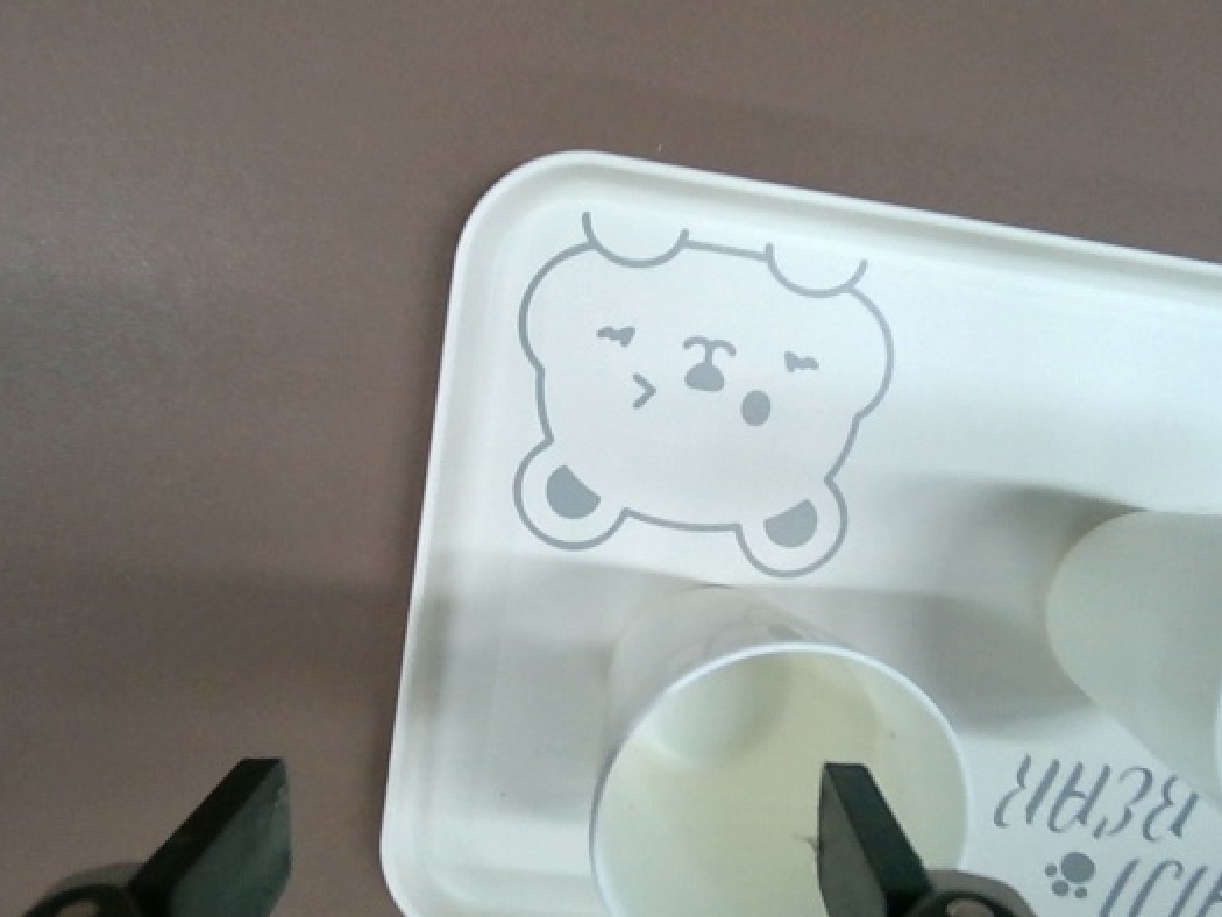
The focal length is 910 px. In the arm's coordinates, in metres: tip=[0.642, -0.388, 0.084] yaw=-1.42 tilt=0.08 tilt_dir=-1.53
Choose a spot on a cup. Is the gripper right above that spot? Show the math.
Cup: at (734, 699)
Spot straight below the gripper: (547, 662)
Gap right in the image ≈ 0.053 m
Gap up in the image ≈ -0.013 m
Image right, in the arm's axes = (cos(yaw), sin(yaw)) = (cos(-1.42), sin(-1.42)) = (0.150, -0.989)
Image up, in the arm's axes = (-sin(yaw), cos(yaw)) = (0.989, 0.150)
Move = gap right × image right + gap up × image up = 0.053 × (0.150, -0.989) + (-0.013) × (0.989, 0.150) = (-0.005, -0.054) m
New position = tip + move = (0.642, -0.388) + (-0.005, -0.054) = (0.637, -0.442) m
Length of the move = √((-0.005)² + (-0.054)²) = 0.054 m
Lined up (within 0.02 m)? 0.054 ≥ 0.02, so no
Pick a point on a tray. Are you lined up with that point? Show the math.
Tray: at (860, 413)
Spot straight below the gripper: (547, 662)
Gap right in the image ≈ 0.089 m
Gap up in the image ≈ 0.068 m
Image right, in the arm's axes = (cos(yaw), sin(yaw)) = (cos(-1.42), sin(-1.42)) = (0.150, -0.989)
Image up, in the arm's axes = (-sin(yaw), cos(yaw)) = (0.989, 0.150)
Move = gap right × image right + gap up × image up = 0.089 × (0.150, -0.989) + 0.068 × (0.989, 0.150) = (0.081, -0.078) m
New position = tip + move = (0.642, -0.388) + (0.081, -0.078) = (0.723, -0.466) m
Length of the move = √(0.081² + (-0.078)²) = 0.112 m
Lined up (within 0.02 m)? 0.112 ≥ 0.02, so no
